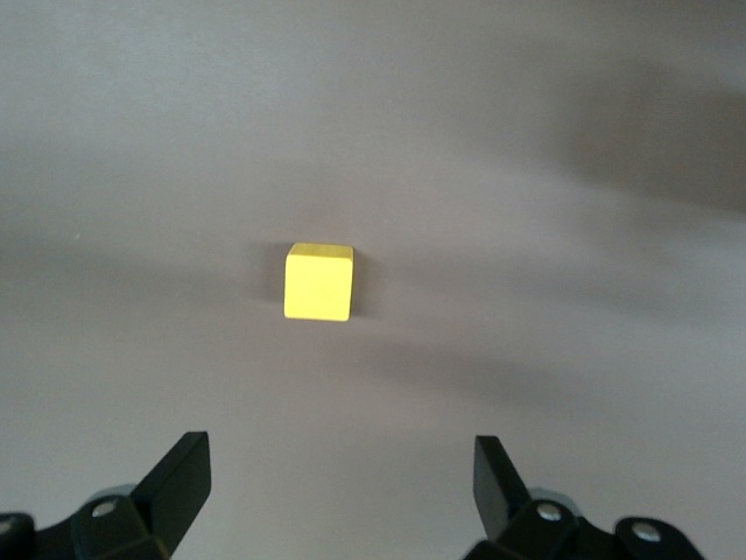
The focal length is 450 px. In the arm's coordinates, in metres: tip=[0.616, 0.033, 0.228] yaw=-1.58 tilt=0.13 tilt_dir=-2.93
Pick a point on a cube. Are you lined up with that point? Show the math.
Cube: at (319, 282)
Where the gripper would land: (352, 300)
Error right in the image ≈ -0.024 m
Error up in the image ≈ 0.016 m
Image right, in the arm's axes = (cos(yaw), sin(yaw)) = (cos(-1.58), sin(-1.58)) = (-0.009, -1.000)
Image up, in the arm's axes = (-sin(yaw), cos(yaw)) = (1.000, -0.009)
Move = error right * image right + error up * image up = -0.024 * (-0.009, -1.000) + 0.016 * (1.000, -0.009) = (0.016, 0.024) m
New position = tip + move = (0.616, 0.033) + (0.016, 0.024) = (0.632, 0.057) m
Distance to move = sqrt(0.016^2 + 0.024^2) = 0.029 m
Lined up (within 0.02 m)? 0.029 >= 0.02, so no
